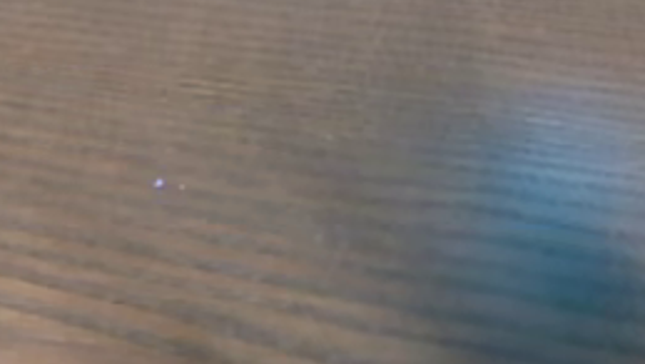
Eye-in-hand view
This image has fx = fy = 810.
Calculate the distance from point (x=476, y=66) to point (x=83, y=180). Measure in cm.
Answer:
11.5
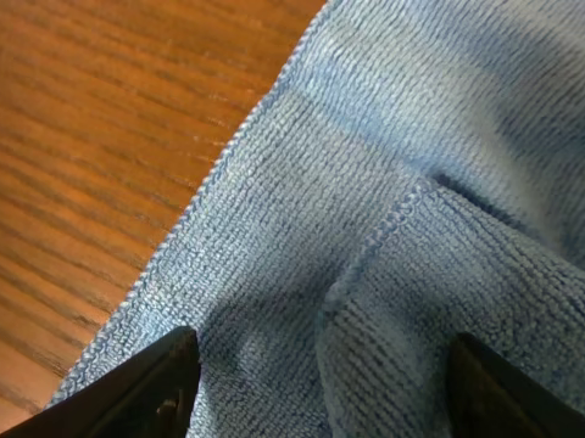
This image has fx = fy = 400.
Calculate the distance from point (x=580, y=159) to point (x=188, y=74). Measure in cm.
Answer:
11.4
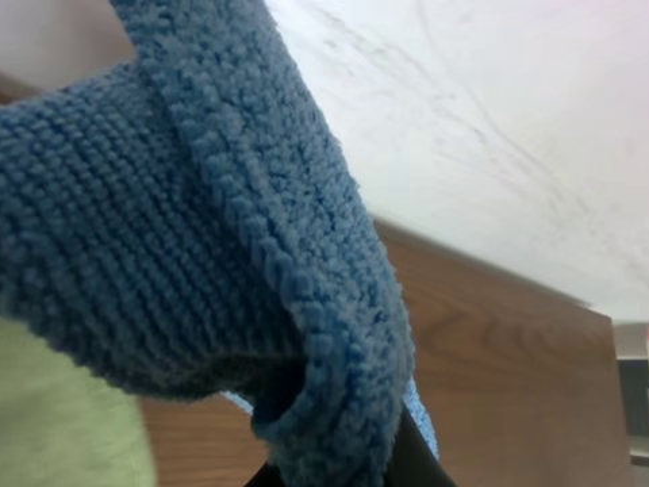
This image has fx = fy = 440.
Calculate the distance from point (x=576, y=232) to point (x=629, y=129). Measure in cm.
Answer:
22.2
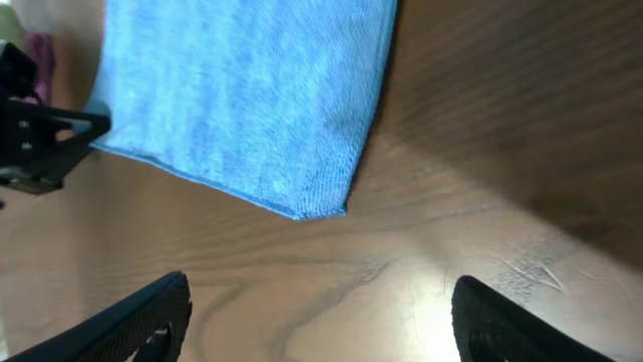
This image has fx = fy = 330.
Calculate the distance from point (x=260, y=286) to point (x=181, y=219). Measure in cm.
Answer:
9.7
